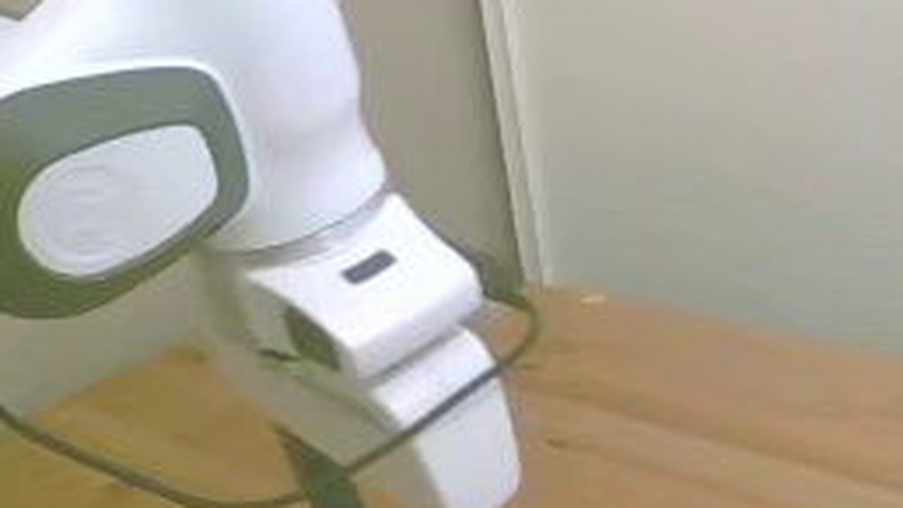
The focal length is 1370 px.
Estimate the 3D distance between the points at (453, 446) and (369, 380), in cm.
4.2
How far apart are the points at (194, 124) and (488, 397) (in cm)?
15.9
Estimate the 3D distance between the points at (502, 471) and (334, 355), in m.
0.085
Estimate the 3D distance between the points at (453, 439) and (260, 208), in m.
0.117
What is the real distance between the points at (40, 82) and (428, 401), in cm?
18.5
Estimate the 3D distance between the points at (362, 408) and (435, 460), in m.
0.054
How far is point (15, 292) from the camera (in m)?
0.469
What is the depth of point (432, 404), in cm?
52.9
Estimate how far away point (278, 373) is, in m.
0.623
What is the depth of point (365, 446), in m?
0.581
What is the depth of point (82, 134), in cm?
46.2
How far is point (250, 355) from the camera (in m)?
0.641
